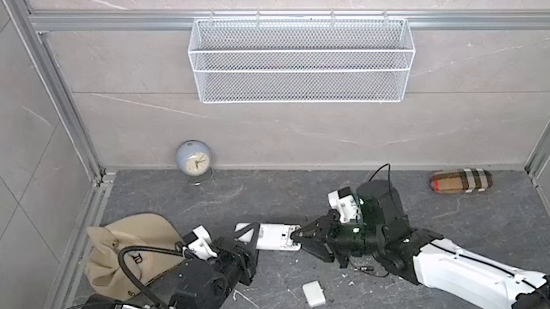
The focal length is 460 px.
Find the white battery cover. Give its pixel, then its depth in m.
(314, 293), 0.990 m
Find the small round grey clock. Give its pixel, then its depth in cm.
(193, 157), 116.0 cm
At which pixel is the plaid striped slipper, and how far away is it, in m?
(470, 180), 1.162 m
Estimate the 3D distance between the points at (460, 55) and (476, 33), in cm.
5.2
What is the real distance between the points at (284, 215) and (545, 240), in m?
0.63
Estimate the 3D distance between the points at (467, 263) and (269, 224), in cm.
39.1
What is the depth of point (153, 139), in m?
1.18
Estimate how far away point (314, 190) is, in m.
1.19
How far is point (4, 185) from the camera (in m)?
0.89
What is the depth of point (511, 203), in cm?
116.5
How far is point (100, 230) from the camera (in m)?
1.02
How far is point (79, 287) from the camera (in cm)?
101.1
